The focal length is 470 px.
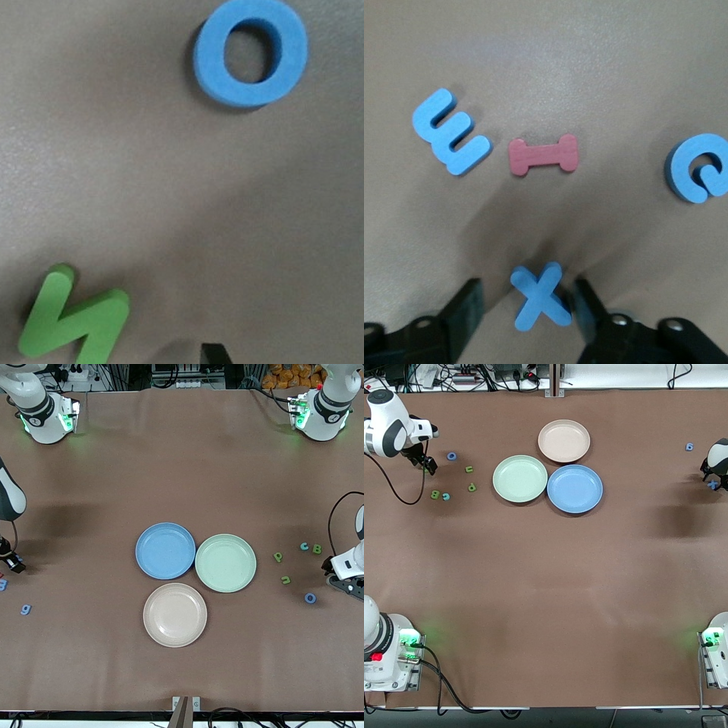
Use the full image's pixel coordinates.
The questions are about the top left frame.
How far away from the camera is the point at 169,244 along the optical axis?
0.156 meters

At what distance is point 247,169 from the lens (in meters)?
0.156

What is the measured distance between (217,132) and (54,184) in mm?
55

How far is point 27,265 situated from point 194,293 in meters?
0.057

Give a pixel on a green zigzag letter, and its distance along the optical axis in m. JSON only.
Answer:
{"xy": [74, 322], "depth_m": 0.148}

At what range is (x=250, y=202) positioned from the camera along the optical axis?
157 mm

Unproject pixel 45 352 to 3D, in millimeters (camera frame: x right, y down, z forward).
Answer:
(-45, 57, 149)

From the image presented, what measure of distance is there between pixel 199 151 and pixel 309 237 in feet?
0.152

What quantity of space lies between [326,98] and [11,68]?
100 millimetres

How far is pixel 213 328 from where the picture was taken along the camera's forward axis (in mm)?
161

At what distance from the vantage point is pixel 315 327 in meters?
0.165

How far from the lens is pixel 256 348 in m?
0.164

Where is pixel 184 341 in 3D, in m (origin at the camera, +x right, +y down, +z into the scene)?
(0.001, 0.055, 0.161)

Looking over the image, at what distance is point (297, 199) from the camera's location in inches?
6.25

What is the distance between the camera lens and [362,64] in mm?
156
